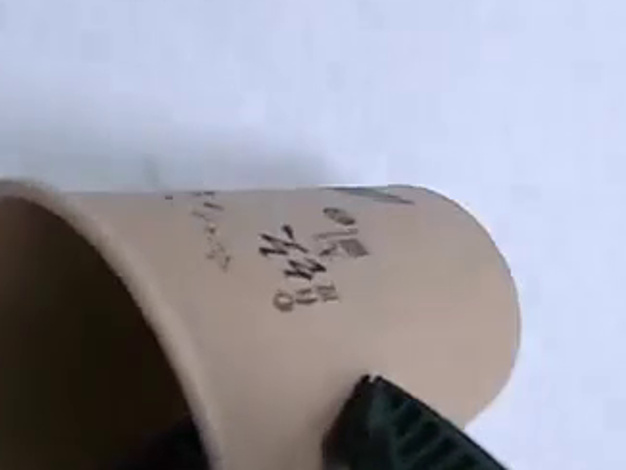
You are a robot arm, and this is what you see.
- the spot at pixel (x=310, y=127) distance from the spot at pixel (x=580, y=286) (cm): 7.6
- the spot at pixel (x=310, y=127) camera depth (cm): 20.0
- camera depth of the spot at pixel (x=519, y=165) (cm): 21.0
- straight-line distance the spot at pixel (x=519, y=165) to the spot at pixel (x=552, y=311) (cm): 3.6
- depth of the spot at pixel (x=360, y=137) (cm): 20.2
- lens-to-spot at pixel (x=580, y=286) distance (cm): 21.0
